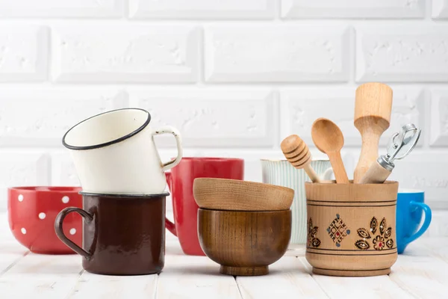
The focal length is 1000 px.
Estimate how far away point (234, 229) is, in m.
0.978
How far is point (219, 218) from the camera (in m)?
0.982
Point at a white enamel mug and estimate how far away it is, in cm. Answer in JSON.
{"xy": [120, 153], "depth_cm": 97.9}
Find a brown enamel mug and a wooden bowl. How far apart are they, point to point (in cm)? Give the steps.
Brown enamel mug: pixel (119, 232), depth ≈ 99.4 cm
Wooden bowl: pixel (240, 195), depth ≈ 97.2 cm
Offset across the image ≈ 12.7 cm
Depth offset = 99.4 − 97.2 = 2.2 cm
Straight-line distance = √(offset across the image² + depth offset²) = √(12.7² + 2.2²) = 12.9 cm
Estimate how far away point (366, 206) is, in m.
0.996
